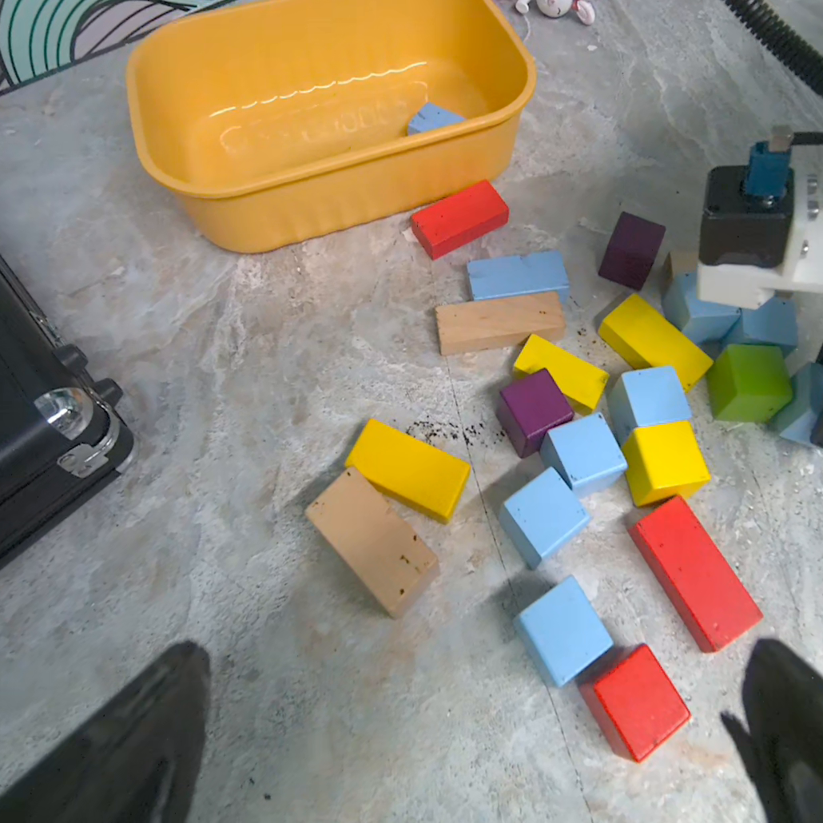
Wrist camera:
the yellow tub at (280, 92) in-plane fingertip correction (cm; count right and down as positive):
[-15.0, -6.8]
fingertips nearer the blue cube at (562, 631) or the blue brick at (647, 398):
blue cube
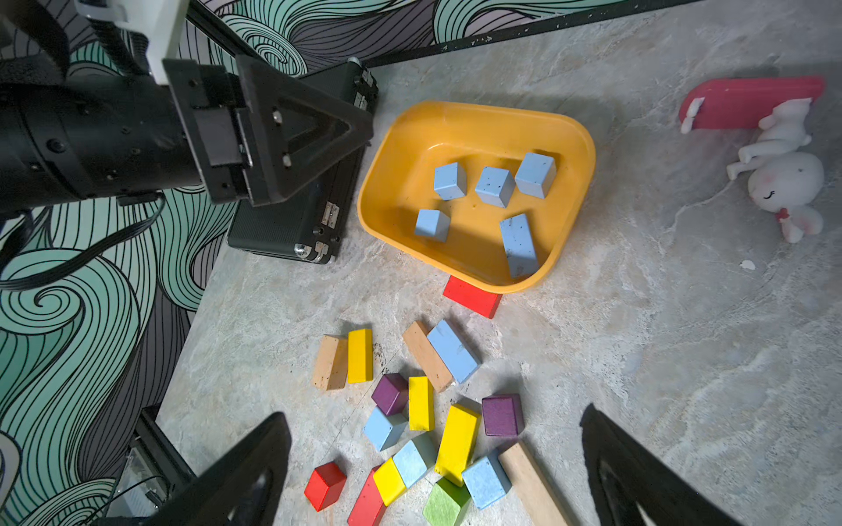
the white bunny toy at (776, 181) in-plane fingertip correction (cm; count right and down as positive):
[+24.7, -4.0]
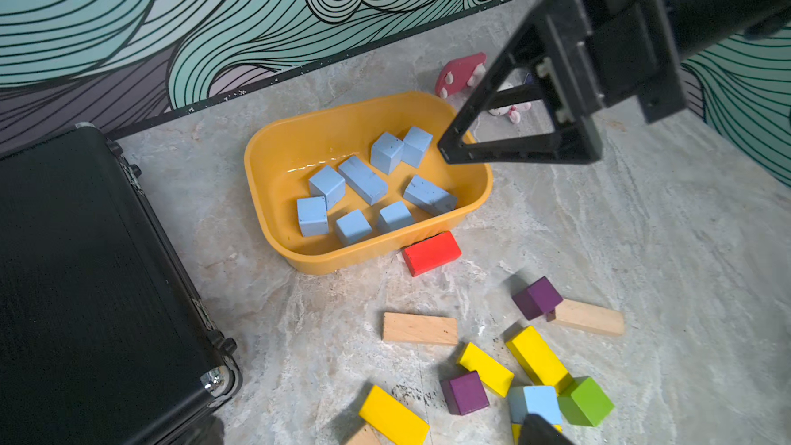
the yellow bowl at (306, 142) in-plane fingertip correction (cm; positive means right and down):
[-7.6, -4.0]
